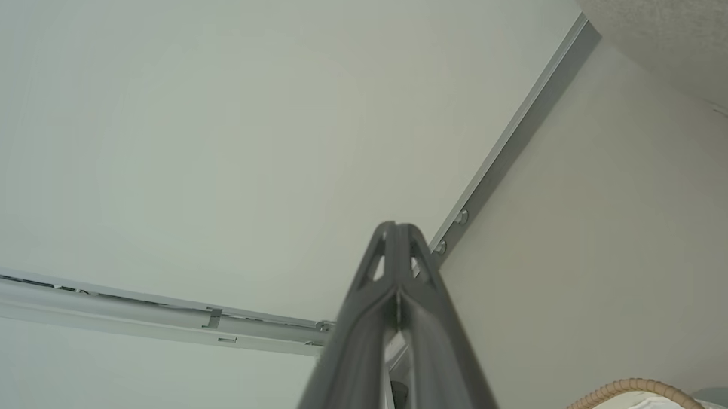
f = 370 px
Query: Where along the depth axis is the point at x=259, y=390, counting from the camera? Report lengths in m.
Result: Maybe 0.742 meters.
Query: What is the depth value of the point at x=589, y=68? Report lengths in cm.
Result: It's about 63.7 centimeters away.
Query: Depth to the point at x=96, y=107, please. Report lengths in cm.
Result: Its depth is about 59.5 centimeters.
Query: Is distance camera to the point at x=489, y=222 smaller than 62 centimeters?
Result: no
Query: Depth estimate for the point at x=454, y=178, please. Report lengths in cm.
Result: Roughly 75.1 centimeters from the viewpoint.
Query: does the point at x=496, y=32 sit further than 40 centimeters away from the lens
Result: yes
